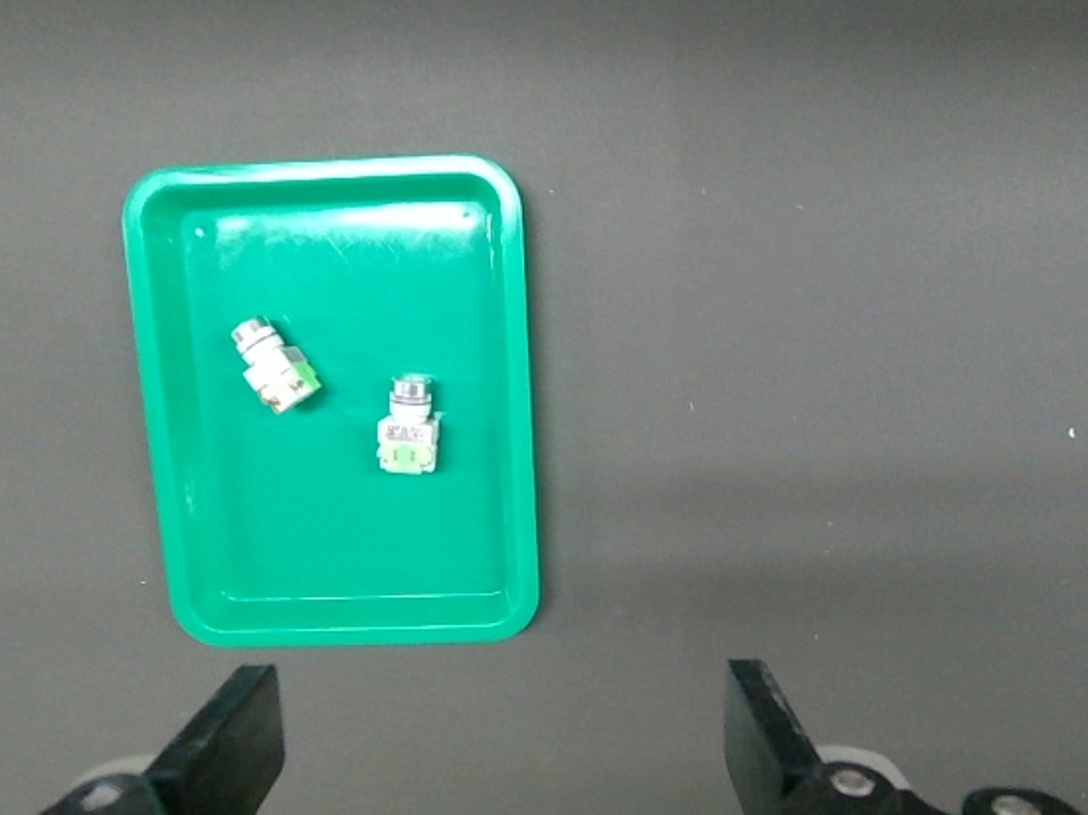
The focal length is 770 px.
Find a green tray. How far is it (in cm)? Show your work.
Location: (382, 266)
Endpoints: (320, 163), (342, 643)
Apparent size = √((342 − 320)² + (643 − 163)²) = 481 px
True size ≈ 32.8 cm
Depth = focal length × true size ÷ apparent size = 770 × 32.8 ÷ 481 = 52.5 cm
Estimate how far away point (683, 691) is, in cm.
57.4
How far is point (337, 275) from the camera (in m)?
0.531
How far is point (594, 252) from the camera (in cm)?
52.3
